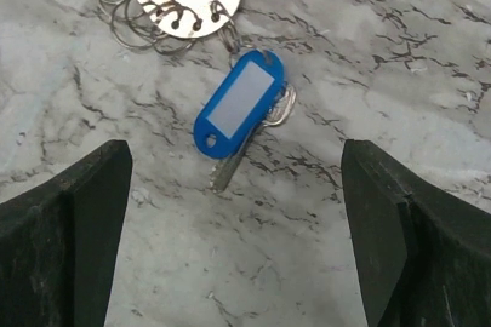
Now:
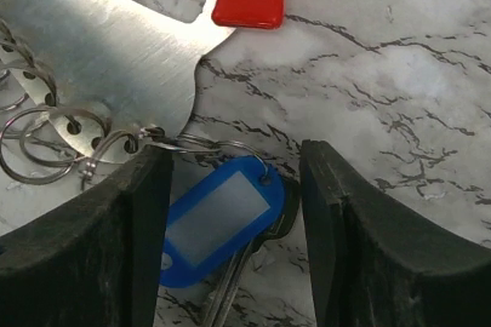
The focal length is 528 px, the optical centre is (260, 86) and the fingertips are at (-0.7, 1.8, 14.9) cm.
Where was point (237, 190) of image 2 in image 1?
[251, 74]
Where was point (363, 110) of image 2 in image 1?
[363, 5]
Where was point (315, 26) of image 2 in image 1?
out of view
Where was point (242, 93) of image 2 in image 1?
out of view
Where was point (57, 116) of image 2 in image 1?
[151, 8]
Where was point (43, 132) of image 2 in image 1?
[140, 20]
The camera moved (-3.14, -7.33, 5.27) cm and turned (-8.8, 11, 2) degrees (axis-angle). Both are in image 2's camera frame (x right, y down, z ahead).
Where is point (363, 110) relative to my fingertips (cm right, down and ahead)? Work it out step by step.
Same point in image 1: (363, 5)
Lens distortion: small
Without the rotation = (363, 5) rotated by (8.8, -11, -2) degrees = (258, -80)
Parallax in y = -80 - 110 = -190 px
Pixels from centre = -80 - 86 = -166 px
Depth = (focal length × move down - pixels from centre × move ahead) / parallax = (528 × (-7.33) - (-166) × 5.27) / (-190) = (-3870.24 - (-874.82)) / (-190) = -2995.42 / (-190) = 15.8 cm
Right of the camera = (x - centre x) × depth / focal length = (363 - 260) × 15.8 / 528 = 3.1 cm
Down from the camera = (y - centre y) × depth / focal length = (110 - 86) × 15.8 / 528 = 0.7 cm
Offset = (right, down, depth) - fingertips = (3.1, 0.7, 15.8) - (-0.7, 1.8, 14.9) = (3.8, -1.1, 0.9) cm
Between the fingers? maybe
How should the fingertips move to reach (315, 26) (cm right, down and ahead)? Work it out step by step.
Same point in image 1: out of view, so can't triangulate
Depth by eye ≈ 15.6 cm
Right of the camera = (x - centre x) × depth / focal length = (315 - 260) × 15.6 / 528 = 1.6 cm
Down from the camera = (y - centre y) × depth / focal length = (26 - 86) × 15.6 / 528 = -1.8 cm
Offset = (right, down, depth) - fingertips = (1.6, -1.8, 15.6) - (-0.7, 1.8, 14.9) = (2.3, -3.6, 0.7) cm
Between the fingers? no
